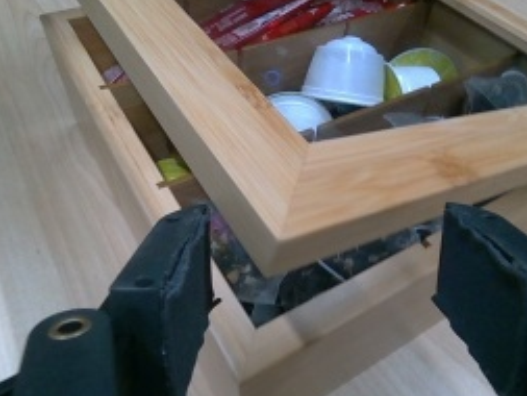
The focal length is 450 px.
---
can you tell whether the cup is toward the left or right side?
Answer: right
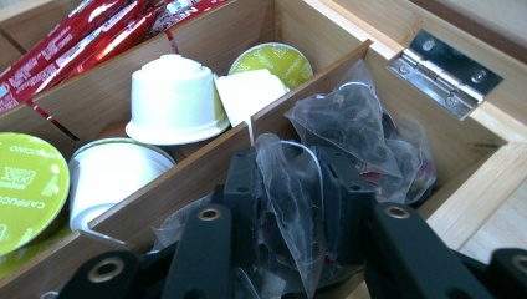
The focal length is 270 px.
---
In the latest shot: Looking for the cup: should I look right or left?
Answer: left
